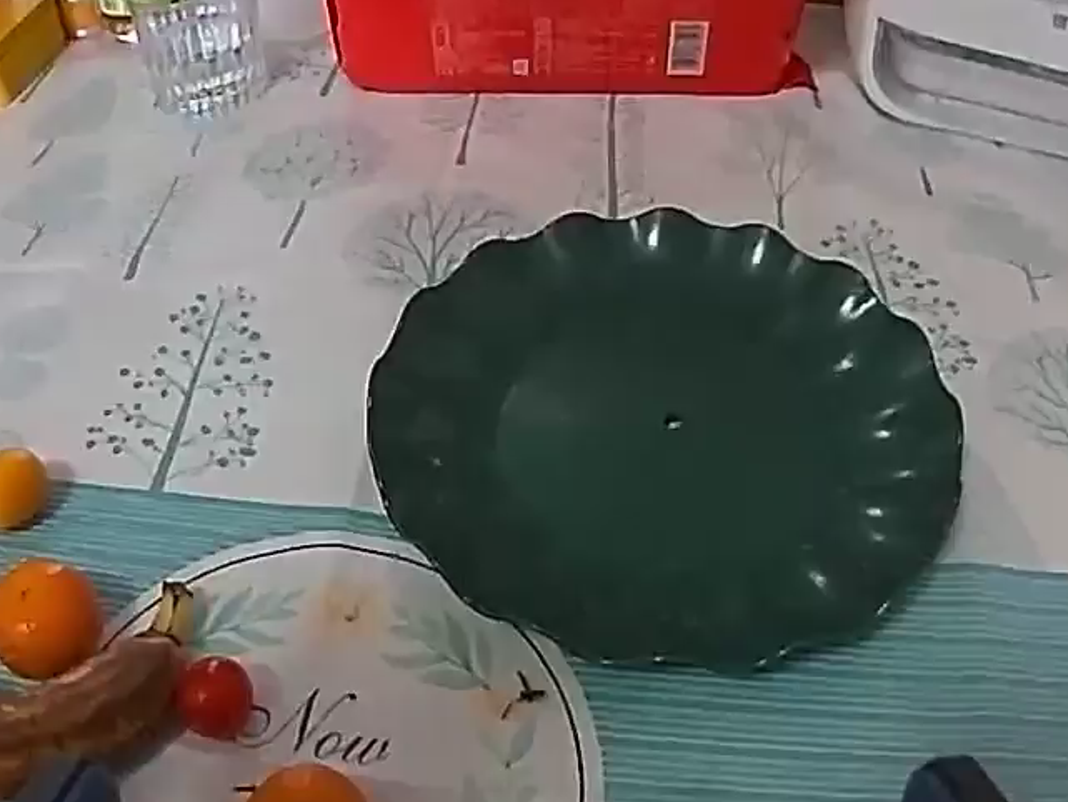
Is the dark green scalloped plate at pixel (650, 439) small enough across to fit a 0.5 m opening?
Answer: yes
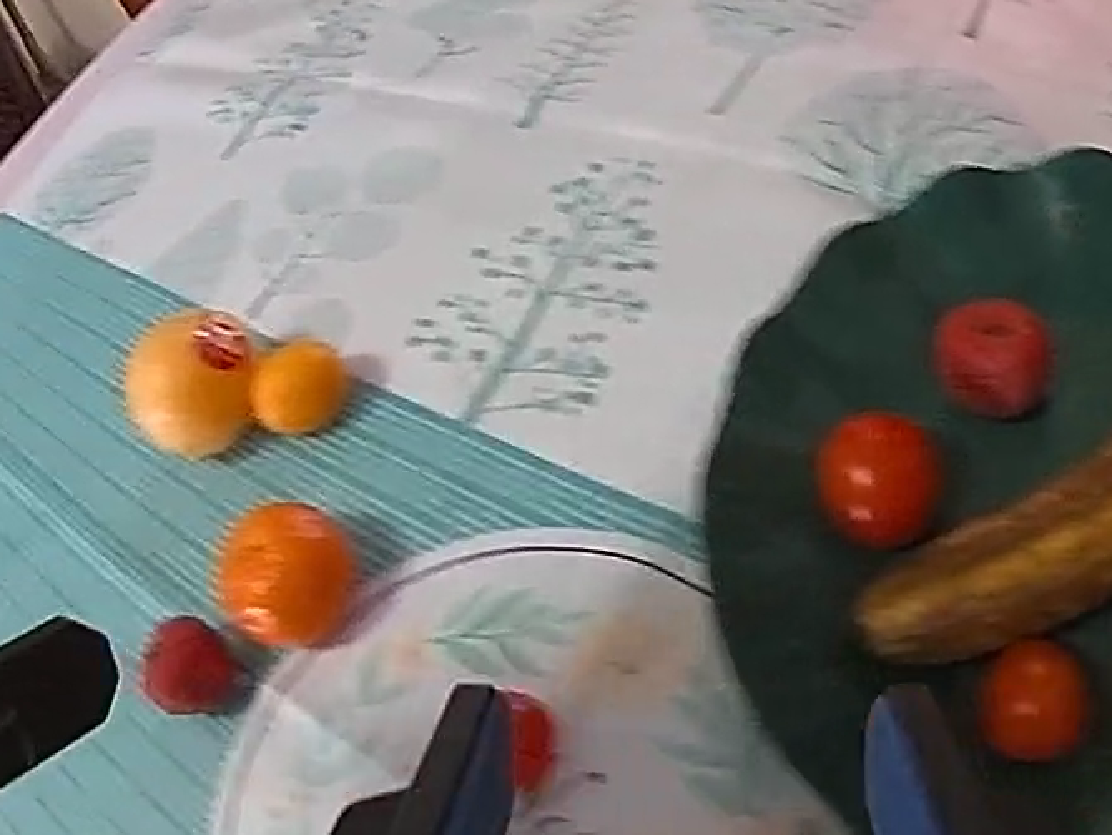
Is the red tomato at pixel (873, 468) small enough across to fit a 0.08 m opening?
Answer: yes
